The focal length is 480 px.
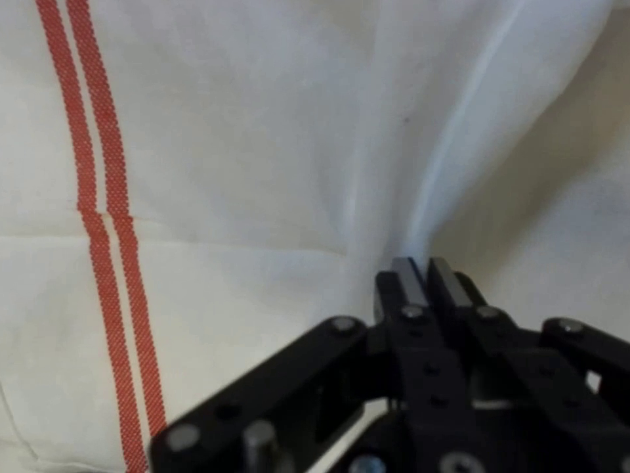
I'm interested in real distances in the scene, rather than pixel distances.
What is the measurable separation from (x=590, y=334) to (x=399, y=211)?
7.9 cm

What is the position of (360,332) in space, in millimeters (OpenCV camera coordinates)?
(11, 24, 118)

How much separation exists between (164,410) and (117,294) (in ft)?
0.21

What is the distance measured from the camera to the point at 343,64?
183mm

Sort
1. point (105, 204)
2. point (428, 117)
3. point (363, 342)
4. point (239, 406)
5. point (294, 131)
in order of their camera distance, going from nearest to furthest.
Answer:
1. point (239, 406)
2. point (363, 342)
3. point (428, 117)
4. point (294, 131)
5. point (105, 204)

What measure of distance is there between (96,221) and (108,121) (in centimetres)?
4.6

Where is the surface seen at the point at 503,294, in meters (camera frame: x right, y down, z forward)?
(0.078, 0.024, 0.197)

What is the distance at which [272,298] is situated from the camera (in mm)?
215

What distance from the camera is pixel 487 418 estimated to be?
0.09 m

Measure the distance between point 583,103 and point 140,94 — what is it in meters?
0.17

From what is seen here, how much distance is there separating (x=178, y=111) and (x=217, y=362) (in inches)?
4.54

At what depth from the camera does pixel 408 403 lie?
8.9 centimetres

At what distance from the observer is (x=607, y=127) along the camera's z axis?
0.572 ft

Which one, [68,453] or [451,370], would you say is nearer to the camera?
[451,370]

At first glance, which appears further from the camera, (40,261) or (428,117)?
(40,261)

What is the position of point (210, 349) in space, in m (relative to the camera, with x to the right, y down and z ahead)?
(-0.049, 0.053, 0.228)

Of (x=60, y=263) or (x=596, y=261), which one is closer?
(x=596, y=261)

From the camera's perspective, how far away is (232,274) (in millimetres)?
216

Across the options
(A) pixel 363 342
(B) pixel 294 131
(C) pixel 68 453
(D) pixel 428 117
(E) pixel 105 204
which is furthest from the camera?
(C) pixel 68 453

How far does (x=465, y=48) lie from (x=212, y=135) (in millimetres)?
103

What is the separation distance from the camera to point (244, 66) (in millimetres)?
190

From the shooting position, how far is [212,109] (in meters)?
0.20

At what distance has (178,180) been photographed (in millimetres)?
208
